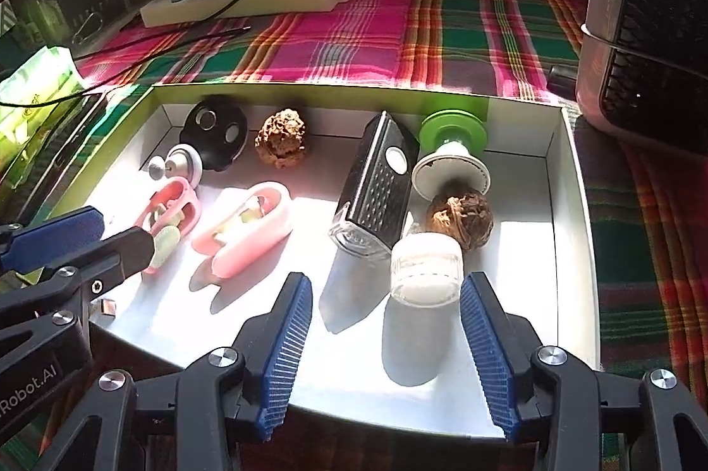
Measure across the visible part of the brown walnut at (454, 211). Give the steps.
True size ≈ 2.7 cm
Endpoints: (433, 199), (490, 233)
Size in the image = √((490 − 433)² + (233 − 199)²) = 66 px
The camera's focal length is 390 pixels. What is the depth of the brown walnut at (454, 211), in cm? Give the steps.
Depth = focal length × true size ÷ size in the image = 390 × 2.7 ÷ 66 = 16.0 cm
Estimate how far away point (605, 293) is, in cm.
14.5
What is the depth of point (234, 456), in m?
0.054
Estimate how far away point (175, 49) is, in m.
0.305
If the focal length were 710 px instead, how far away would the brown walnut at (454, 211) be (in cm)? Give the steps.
Depth = focal length × true size ÷ size in the image = 710 × 2.7 ÷ 66 = 29.0 cm
